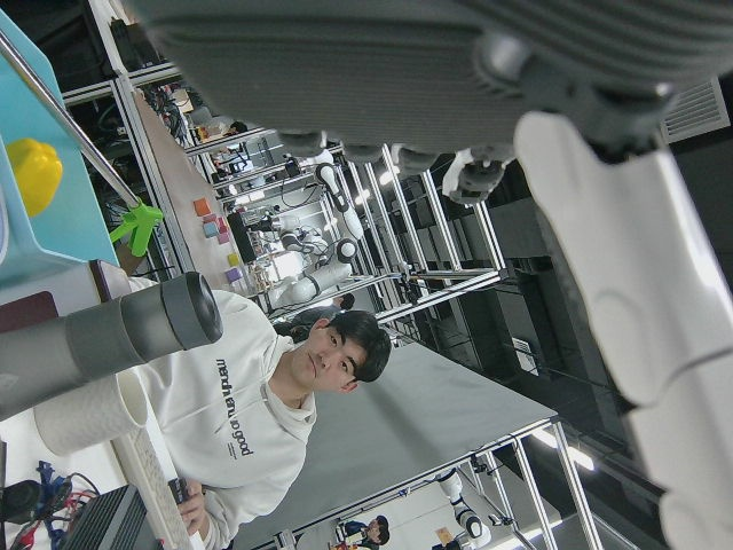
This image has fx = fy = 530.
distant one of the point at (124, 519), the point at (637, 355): point at (124, 519)
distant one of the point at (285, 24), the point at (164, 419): point at (164, 419)
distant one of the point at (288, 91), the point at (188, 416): point at (188, 416)
